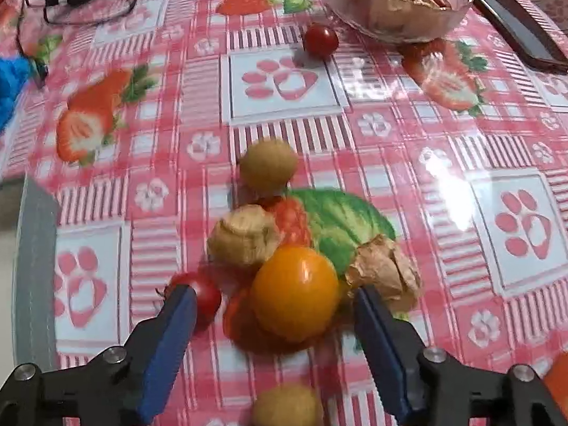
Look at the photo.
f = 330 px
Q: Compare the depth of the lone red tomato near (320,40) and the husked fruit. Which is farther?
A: The lone red tomato
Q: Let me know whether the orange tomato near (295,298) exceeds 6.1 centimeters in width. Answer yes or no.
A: No
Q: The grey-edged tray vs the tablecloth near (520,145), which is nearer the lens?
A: The grey-edged tray
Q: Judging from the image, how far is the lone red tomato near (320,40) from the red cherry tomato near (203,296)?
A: 16.9 centimeters
